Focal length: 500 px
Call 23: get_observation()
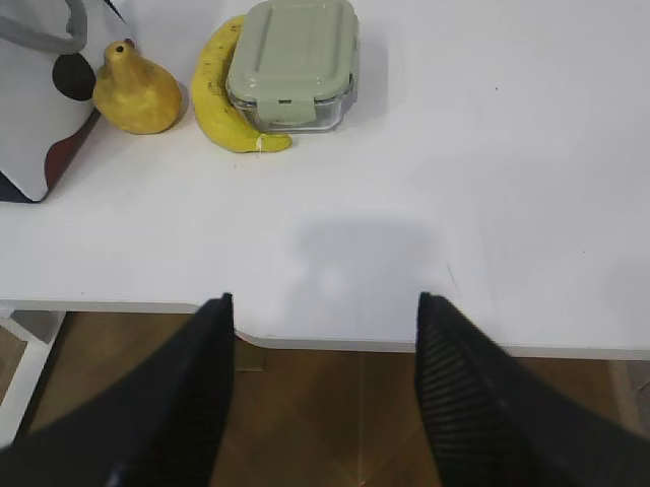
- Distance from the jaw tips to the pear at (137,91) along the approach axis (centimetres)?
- 33.8 cm
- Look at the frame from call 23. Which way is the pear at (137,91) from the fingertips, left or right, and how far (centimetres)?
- 15.0 cm left
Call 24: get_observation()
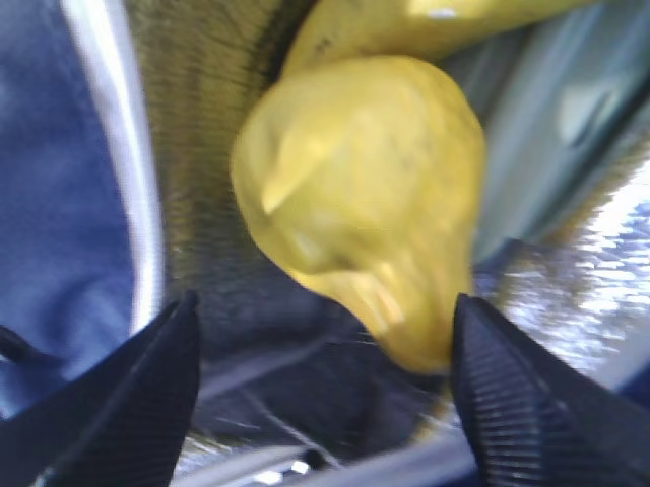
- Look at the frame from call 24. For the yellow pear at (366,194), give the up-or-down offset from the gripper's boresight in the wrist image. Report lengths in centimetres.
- 3.4 cm up
